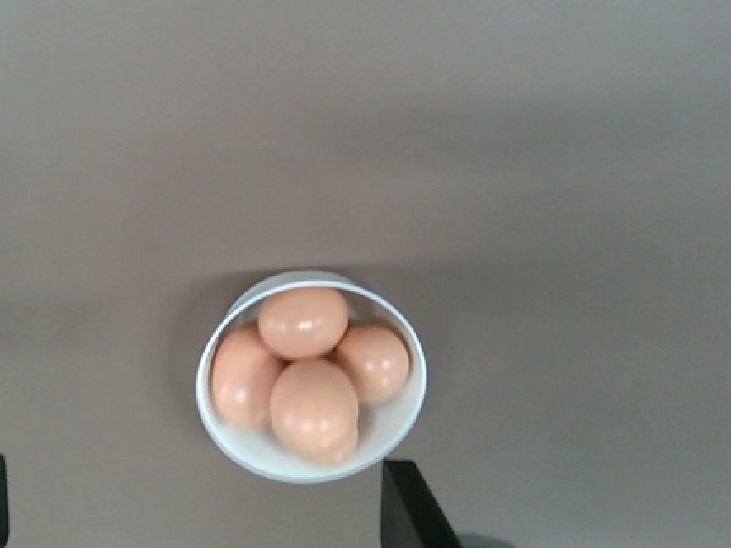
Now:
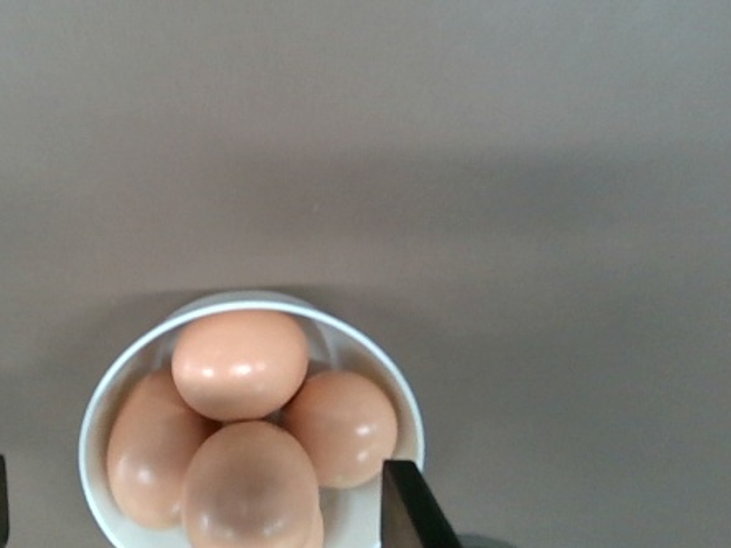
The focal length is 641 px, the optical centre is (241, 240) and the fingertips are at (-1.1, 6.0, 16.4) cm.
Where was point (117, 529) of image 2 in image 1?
[221, 430]
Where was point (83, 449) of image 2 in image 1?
[201, 378]
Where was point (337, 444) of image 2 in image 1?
[369, 374]
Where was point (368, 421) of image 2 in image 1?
[389, 358]
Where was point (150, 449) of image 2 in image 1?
[245, 378]
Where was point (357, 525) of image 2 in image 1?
[379, 429]
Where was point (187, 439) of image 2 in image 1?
[269, 372]
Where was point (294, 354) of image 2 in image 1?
[339, 314]
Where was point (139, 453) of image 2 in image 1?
[237, 380]
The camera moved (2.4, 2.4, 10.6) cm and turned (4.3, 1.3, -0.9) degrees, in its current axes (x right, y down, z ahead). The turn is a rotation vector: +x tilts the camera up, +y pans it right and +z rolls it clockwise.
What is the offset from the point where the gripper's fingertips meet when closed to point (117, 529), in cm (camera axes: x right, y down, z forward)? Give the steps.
In image 1: (221, 430)
Lens distortion: small
Corrected for the turn = (221, 430) rotated by (-4.3, -1.3, 0.9) degrees = (202, 483)
Disparity in x = 202 - 117 = 85 px
Pixels from centre = 202 - 241 = -39 px
Depth = (focal length * move right - pixels from centre * move ahead) / disparity = (641 * 2.4 - (-39) * 10.6) / 85 = (1538.4 - (-413.4)) / 85 = 1951.8 / 85 = 23.0 cm
Right of the camera = (x - centre x) * depth / focal length = (117 - 241) * 23.0 / 641 = -4.4 cm
Down from the camera = (y - centre y) * depth / focal length = (529 - 240) * 23.0 / 641 = 10.4 cm
From the fingertips = (right, down, depth) - fingertips = (-4.4, 10.4, 23.0) - (-1.1, 6.0, 16.4) = (-3.3, 4.4, 6.6) cm
Between the fingers? no
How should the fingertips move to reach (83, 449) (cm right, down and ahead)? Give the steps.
In image 1: (201, 378)
Lens distortion: small
Corrected for the turn = (201, 378) rotated by (-4.3, -1.3, 0.9) degrees = (183, 429)
Disparity in x = 183 - 83 = 100 px
Pixels from centre = 183 - 241 = -58 px
Depth = (focal length * move right - pixels from centre * move ahead) / disparity = (641 * 2.4 - (-58) * 10.6) / 100 = (1538.4 - (-614.8)) / 100 = 2153.2 / 100 = 21.5 cm
Right of the camera = (x - centre x) * depth / focal length = (83 - 241) * 21.5 / 641 = -5.3 cm
Down from the camera = (y - centre y) * depth / focal length = (449 - 240) * 21.5 / 641 = 7.0 cm
From the fingertips = (right, down, depth) - fingertips = (-5.3, 7.0, 21.5) - (-1.1, 6.0, 16.4) = (-4.2, 1.0, 5.1) cm
Between the fingers? no
